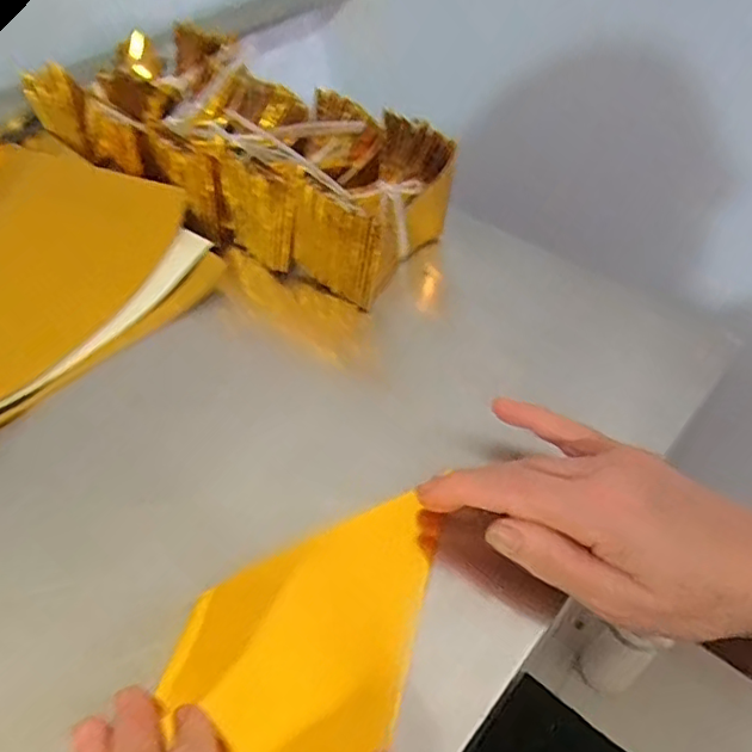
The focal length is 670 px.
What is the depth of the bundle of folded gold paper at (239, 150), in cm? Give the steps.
Opposite edges: (43, 65), (438, 240)
Real size ≈ 31.7 cm
Size in the image = √((438 - 43)² + (240 - 65)²) = 432 px
Distance = focal length · real size / size in the image = 670 · 31.7 / 432 = 49.2 cm
